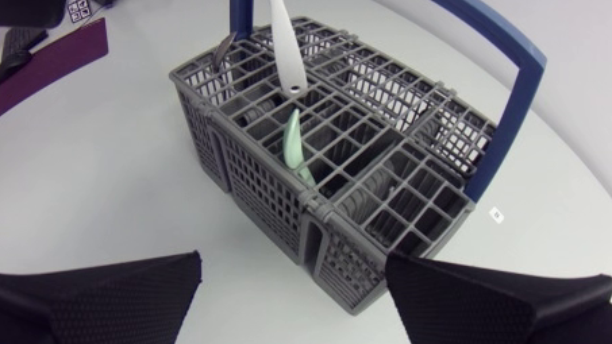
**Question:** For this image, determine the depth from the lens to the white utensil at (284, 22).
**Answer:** Roughly 155 mm.

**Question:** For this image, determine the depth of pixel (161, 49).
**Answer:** Roughly 459 mm.

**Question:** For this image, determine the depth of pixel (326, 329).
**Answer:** Roughly 219 mm.

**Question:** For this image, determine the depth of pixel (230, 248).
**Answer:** Roughly 257 mm.

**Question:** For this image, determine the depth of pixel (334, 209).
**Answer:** Roughly 155 mm.

